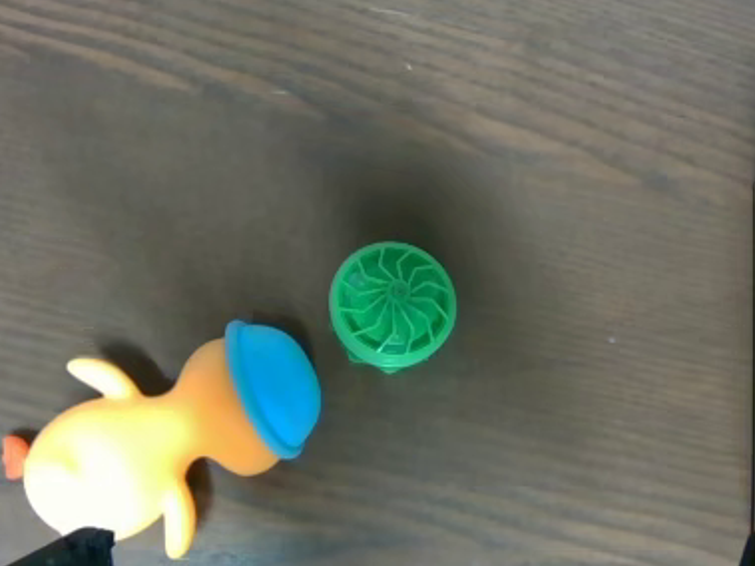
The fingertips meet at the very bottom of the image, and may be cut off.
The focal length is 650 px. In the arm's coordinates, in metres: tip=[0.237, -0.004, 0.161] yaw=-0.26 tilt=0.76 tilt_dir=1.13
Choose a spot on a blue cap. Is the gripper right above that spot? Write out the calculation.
Blue cap: pixel (273, 373)
Going straight down, the gripper lands at: (335, 539)
Offset right in the picture ≈ -0.027 m
Offset up in the picture ≈ 0.057 m
Picture right, in the arm's axes = (cos(yaw), sin(yaw)) = (cos(-0.26), sin(-0.26)) = (0.966, -0.257)
Picture up, in the arm's axes = (-sin(yaw), cos(yaw)) = (0.257, 0.966)
Move = offset right × picture right + offset up × picture up = -0.027 × (0.966, -0.257) + 0.057 × (0.257, 0.966) = (-0.011, 0.062) m
Target = tip + move = (0.237, -0.004) + (-0.011, 0.062) = (0.226, 0.058) m
Length of the move = √((-0.011)² + 0.062²) = 0.063 m
Lined up (within 0.02 m)? 0.063 ≥ 0.02, so no
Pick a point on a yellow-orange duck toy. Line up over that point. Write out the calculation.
Yellow-orange duck toy: pixel (104, 463)
Going straight down, the gripper lands at: (335, 539)
Offset right in the picture ≈ -0.079 m
Offset up in the picture ≈ 0.024 m
Picture right, in the arm's axes = (cos(yaw), sin(yaw)) = (cos(-0.26), sin(-0.26)) = (0.966, -0.257)
Picture up, in the arm's axes = (-sin(yaw), cos(yaw)) = (0.257, 0.966)
Move = offset right × picture right + offset up × picture up = -0.079 × (0.966, -0.257) + 0.024 × (0.257, 0.966) = (-0.070, 0.043) m
Target = tip + move = (0.237, -0.004) + (-0.070, 0.043) = (0.167, 0.039) m
Length of the move = √((-0.070)² + 0.043²) = 0.082 m
Lined up already (within 0.02 m)? 0.082 ≥ 0.02, so no
